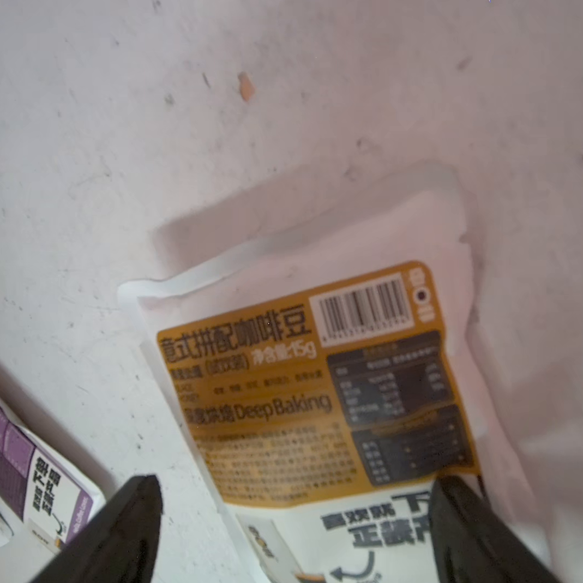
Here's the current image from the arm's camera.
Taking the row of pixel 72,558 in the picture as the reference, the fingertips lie above it.
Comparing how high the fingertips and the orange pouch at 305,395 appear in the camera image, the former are lower.
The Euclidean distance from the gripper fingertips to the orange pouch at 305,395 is 2.4 cm.
